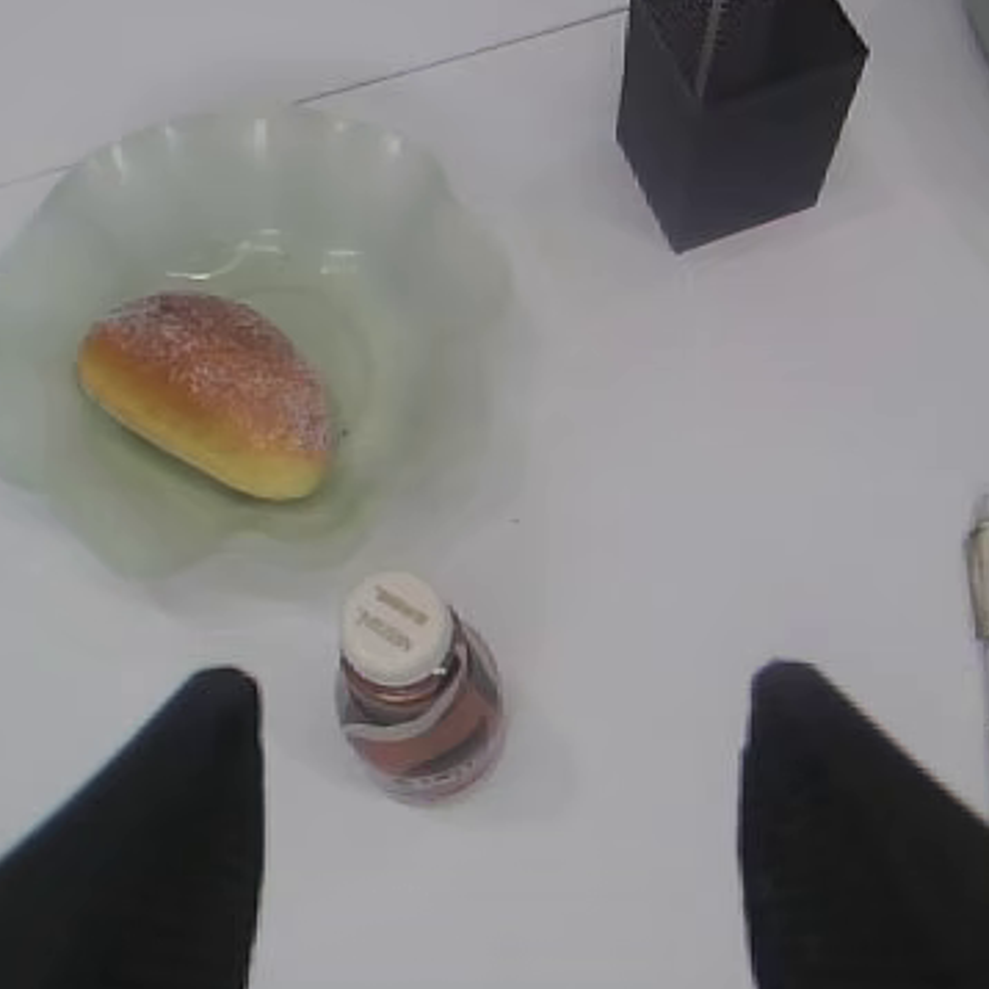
1. What gripper opening do I need for the oval golden-brown bread in centimeters? Just the number.
6.7
2. Ranking the oval golden-brown bread and the white cap by distance from the camera, which comes out farther?
oval golden-brown bread
3. what length is the oval golden-brown bread
In centimeters, please. Just the number.
10.8
